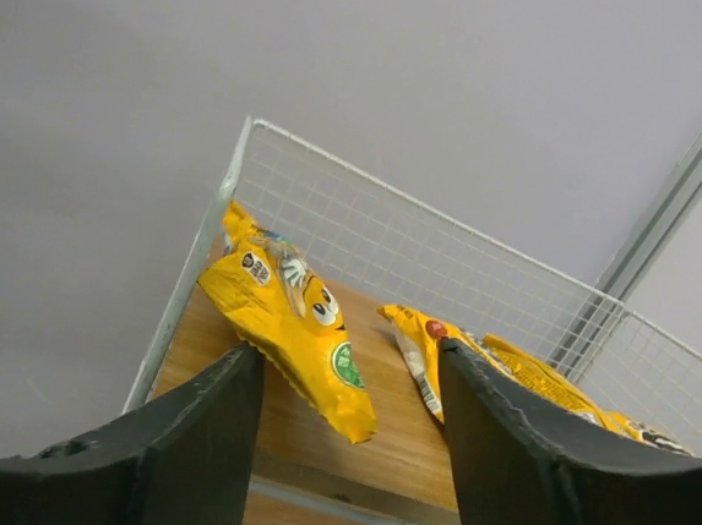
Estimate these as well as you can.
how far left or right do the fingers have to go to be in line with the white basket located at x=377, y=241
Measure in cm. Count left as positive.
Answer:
-2.2
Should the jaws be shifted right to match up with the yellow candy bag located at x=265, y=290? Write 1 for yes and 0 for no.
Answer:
0
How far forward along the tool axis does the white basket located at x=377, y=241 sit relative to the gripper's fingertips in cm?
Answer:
25.3
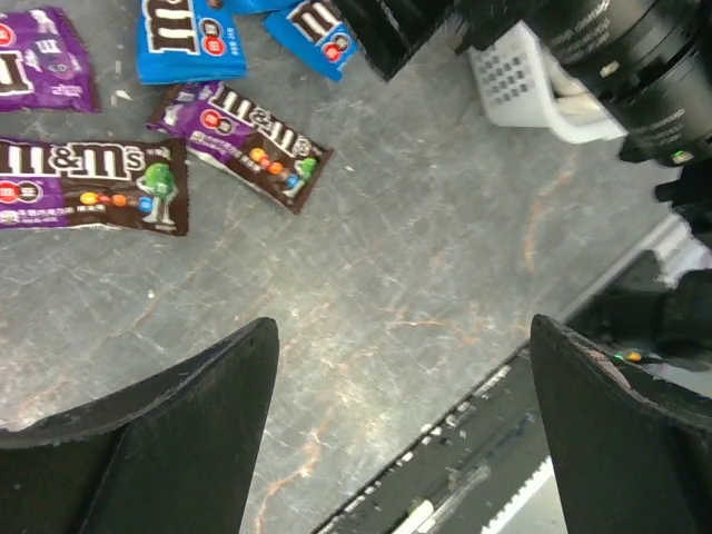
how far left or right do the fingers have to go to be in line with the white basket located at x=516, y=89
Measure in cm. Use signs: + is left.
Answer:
-8.8
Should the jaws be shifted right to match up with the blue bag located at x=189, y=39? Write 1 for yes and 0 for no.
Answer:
0
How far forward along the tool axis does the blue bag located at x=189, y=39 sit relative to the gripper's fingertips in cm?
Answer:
21.7
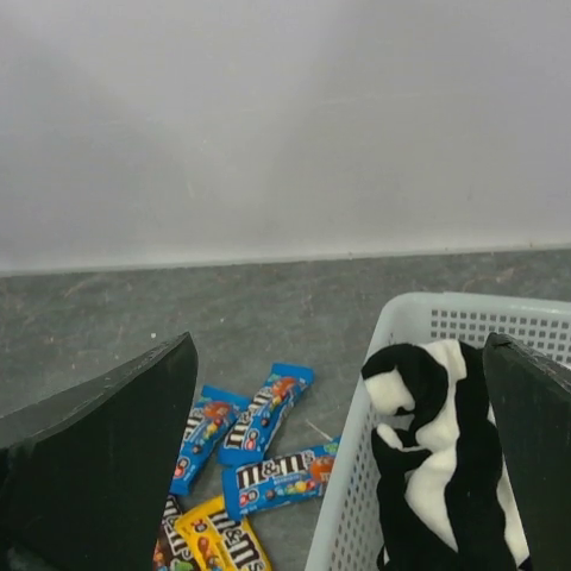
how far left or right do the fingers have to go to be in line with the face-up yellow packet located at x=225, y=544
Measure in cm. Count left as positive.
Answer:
+10.7
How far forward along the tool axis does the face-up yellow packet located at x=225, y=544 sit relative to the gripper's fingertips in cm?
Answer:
3.2
